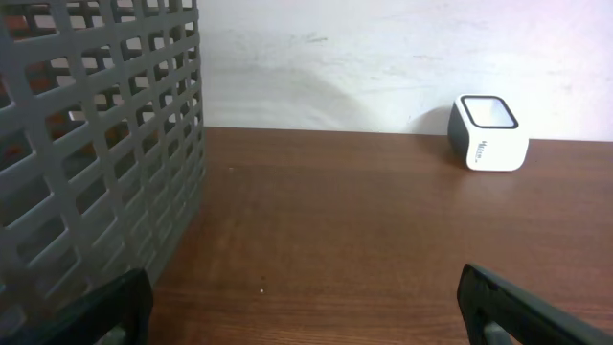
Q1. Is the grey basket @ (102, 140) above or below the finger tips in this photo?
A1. above

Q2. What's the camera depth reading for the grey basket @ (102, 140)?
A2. about 0.183 meters

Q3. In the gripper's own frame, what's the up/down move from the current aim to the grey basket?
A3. 0.009 meters up

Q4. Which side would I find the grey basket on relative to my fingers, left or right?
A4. left

